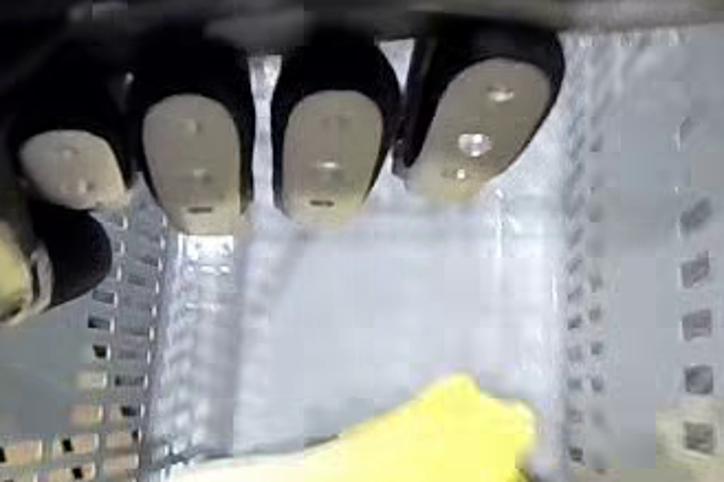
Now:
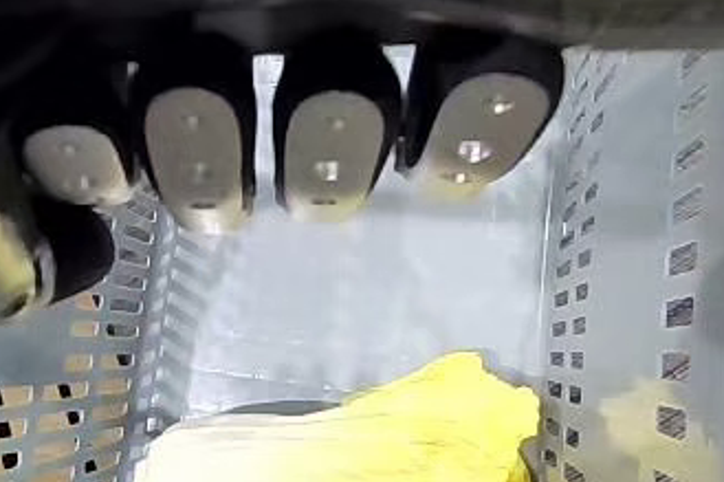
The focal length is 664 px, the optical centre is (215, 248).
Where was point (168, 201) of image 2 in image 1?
on the gripper
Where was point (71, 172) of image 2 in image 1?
on the gripper
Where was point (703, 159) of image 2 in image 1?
hidden
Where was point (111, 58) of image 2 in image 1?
on the gripper
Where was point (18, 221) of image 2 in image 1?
on the gripper
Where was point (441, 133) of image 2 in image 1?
on the gripper
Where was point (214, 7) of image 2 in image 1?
on the gripper
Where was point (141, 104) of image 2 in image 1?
on the gripper
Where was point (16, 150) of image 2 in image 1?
on the gripper
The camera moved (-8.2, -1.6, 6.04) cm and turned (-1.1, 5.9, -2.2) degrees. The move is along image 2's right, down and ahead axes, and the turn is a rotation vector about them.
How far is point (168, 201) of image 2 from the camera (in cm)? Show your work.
Same point in image 1: it moves with the camera, so can't triangulate
Depth ≈ 9.3 cm
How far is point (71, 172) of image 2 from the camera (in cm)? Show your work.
Same point in image 1: it moves with the camera, so can't triangulate
Depth ≈ 8.4 cm
